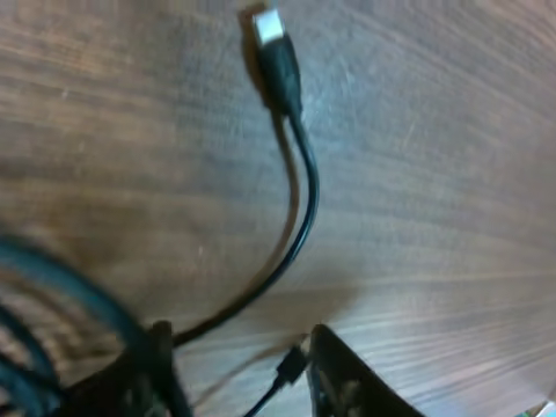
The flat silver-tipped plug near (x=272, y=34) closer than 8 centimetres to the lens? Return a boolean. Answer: False
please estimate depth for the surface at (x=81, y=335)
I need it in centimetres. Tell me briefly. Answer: I'd estimate 11.4 centimetres.
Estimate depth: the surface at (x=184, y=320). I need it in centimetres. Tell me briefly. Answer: Around 13.4 centimetres.
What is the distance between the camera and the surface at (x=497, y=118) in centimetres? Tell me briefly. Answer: That's 17.4 centimetres.
